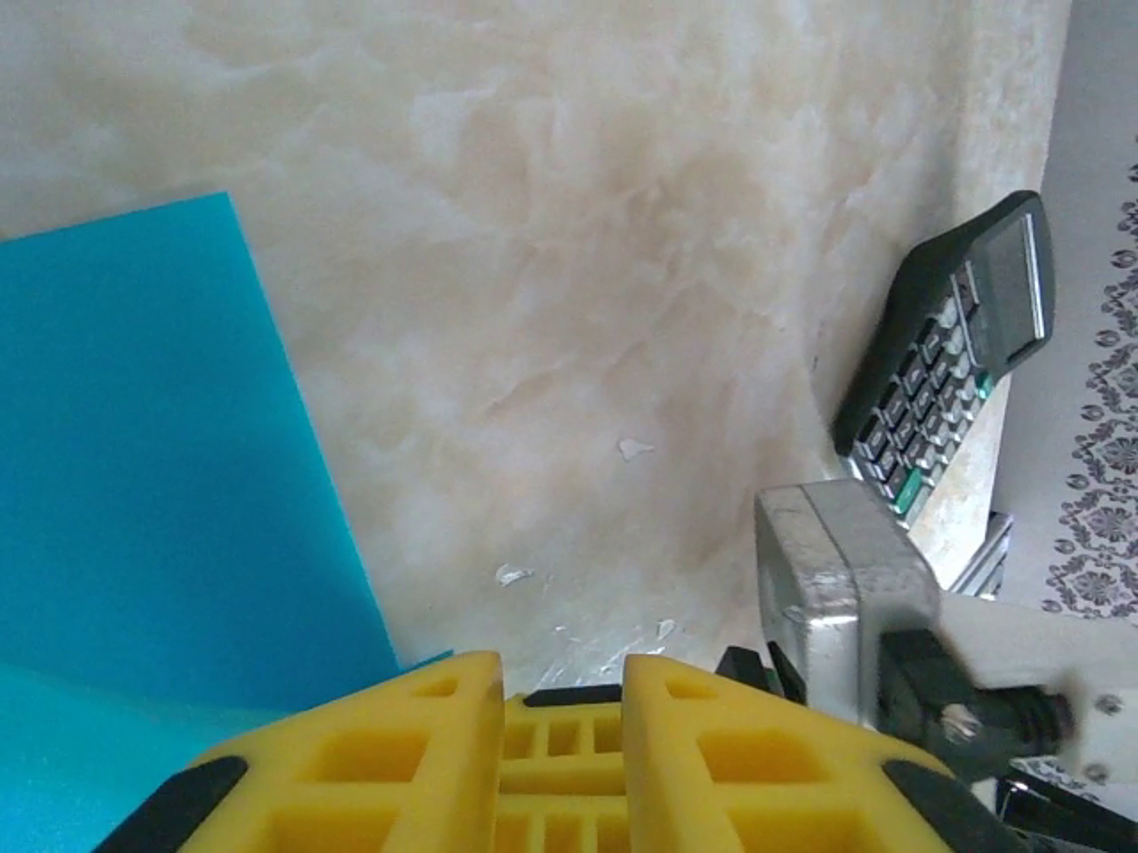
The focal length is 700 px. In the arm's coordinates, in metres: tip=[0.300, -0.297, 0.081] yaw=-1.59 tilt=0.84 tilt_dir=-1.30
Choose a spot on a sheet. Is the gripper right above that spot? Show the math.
Sheet: at (162, 482)
Going straight down, the gripper lands at: (316, 548)
Error right in the picture ≈ -0.026 m
Error up in the picture ≈ 0.019 m
Picture right, in the arm's axes = (cos(yaw), sin(yaw)) = (cos(-1.59), sin(-1.59)) = (-0.019, -1.000)
Picture up, in the arm's axes = (-sin(yaw), cos(yaw)) = (1.000, -0.019)
Move = error right · picture right + error up · picture up = -0.026 · (-0.019, -1.000) + 0.019 · (1.000, -0.019) = (0.019, 0.026) m
Target = tip + move = (0.300, -0.297) + (0.019, 0.026) = (0.319, -0.271) m
Distance to move = √(0.019² + 0.026²) = 0.032 m
Lined up (within 0.02 m)? 0.032 ≥ 0.02, so no
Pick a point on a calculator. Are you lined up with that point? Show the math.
Calculator: at (952, 356)
Going straight down, the gripper lands at: (316, 548)
Error right in the picture ≈ 0.301 m
Error up in the picture ≈ 0.014 m
Picture right, in the arm's axes = (cos(yaw), sin(yaw)) = (cos(-1.59), sin(-1.59)) = (-0.019, -1.000)
Picture up, in the arm's axes = (-sin(yaw), cos(yaw)) = (1.000, -0.019)
Move = error right · picture right + error up · picture up = 0.301 · (-0.019, -1.000) + 0.014 · (1.000, -0.019) = (0.008, -0.301) m
Target = tip + move = (0.300, -0.297) + (0.008, -0.301) = (0.308, -0.598) m
Distance to move = √(0.008² + (-0.301)²) = 0.301 m
Lined up (within 0.02 m)? 0.301 ≥ 0.02, so no
